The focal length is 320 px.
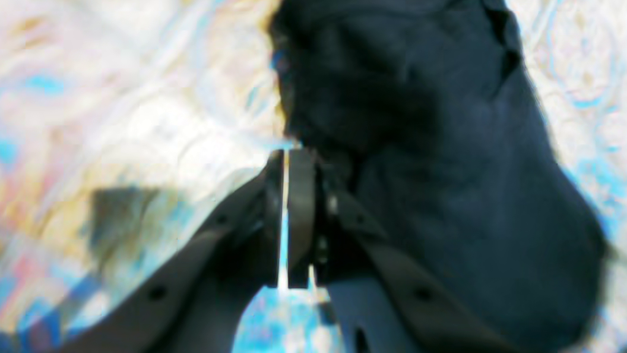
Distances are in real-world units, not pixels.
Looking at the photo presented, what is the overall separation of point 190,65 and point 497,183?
20.3cm

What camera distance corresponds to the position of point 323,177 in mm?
104

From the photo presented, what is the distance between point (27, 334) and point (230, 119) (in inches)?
5.08

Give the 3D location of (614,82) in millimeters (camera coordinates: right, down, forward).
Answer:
(252, -78, 282)

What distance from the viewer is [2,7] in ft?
0.41

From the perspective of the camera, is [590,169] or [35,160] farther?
[590,169]

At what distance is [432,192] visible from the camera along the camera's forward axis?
7.94 inches

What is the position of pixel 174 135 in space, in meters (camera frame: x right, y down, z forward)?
(-0.066, -0.019, 0.150)

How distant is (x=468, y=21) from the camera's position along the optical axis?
0.21 m

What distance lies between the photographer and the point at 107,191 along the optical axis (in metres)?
0.14

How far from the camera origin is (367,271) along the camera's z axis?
0.243 ft

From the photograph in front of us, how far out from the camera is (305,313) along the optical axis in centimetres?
17.5

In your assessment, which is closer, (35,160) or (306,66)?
(35,160)

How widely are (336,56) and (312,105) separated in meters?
0.03

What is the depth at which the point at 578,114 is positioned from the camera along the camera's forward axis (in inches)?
10.40

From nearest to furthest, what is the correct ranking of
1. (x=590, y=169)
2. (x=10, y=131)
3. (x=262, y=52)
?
(x=10, y=131) < (x=262, y=52) < (x=590, y=169)

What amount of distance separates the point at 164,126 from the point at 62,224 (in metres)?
0.06

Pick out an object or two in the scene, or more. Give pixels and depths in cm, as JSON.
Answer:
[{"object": "t-shirt", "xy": [446, 182], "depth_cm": 20.4}]
